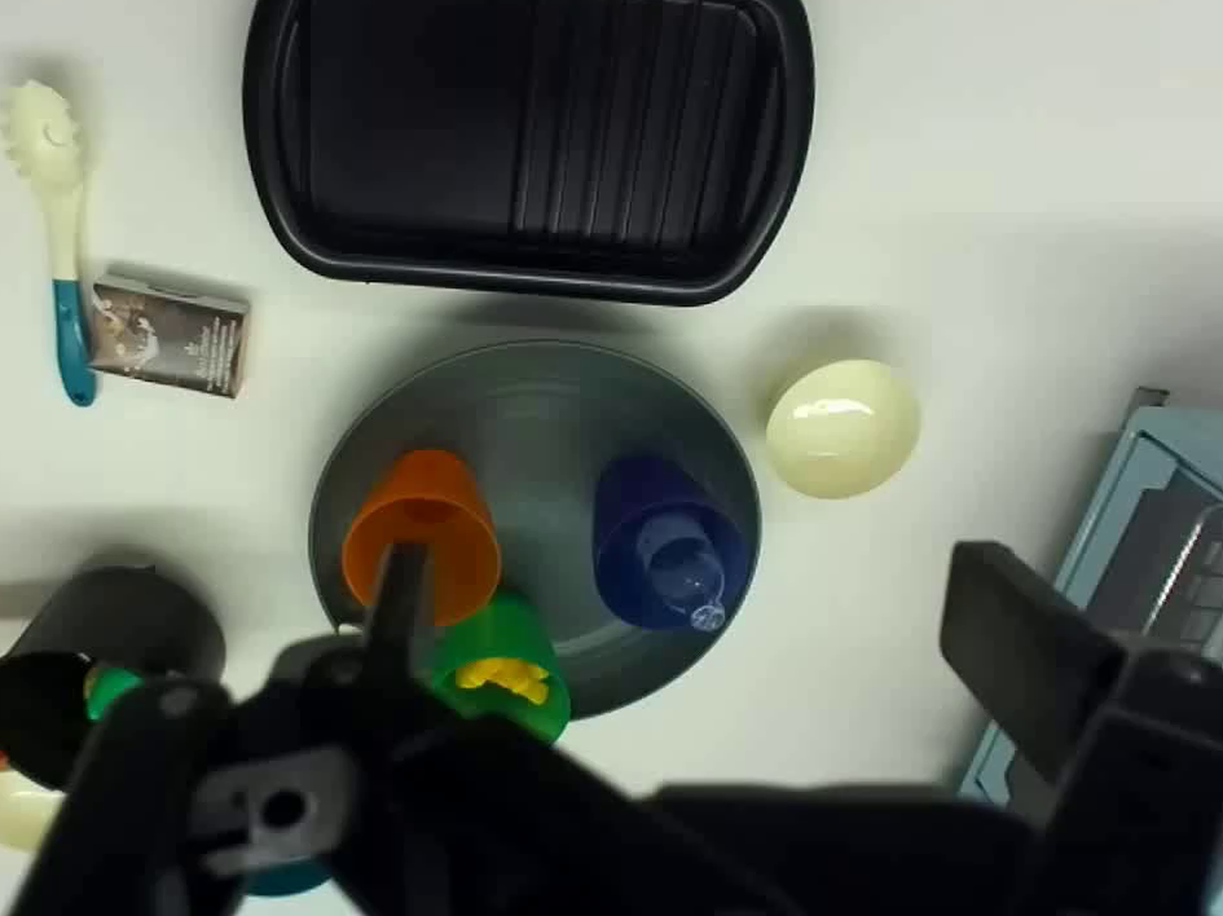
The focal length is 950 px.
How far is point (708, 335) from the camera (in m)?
0.507
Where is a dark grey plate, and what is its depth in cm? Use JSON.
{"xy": [540, 409], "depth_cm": 52.1}
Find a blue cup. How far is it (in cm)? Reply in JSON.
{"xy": [672, 562], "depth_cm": 46.2}
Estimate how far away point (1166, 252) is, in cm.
49.3
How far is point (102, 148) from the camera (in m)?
0.452
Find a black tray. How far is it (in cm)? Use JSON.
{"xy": [523, 137], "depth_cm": 45.0}
